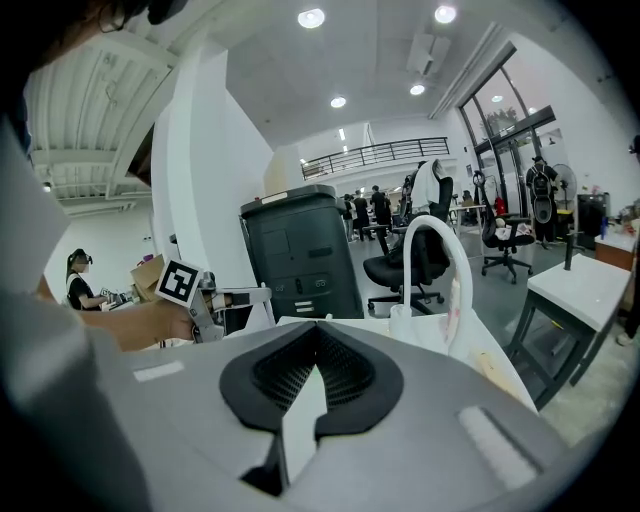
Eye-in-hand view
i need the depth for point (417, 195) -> Estimated at 969 mm.
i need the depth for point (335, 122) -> Estimated at 4724 mm.
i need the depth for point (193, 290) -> Estimated at 183 mm.
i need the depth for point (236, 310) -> Estimated at 255 mm.
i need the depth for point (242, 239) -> Estimated at 714 mm.
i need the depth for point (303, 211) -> Estimated at 710 mm.
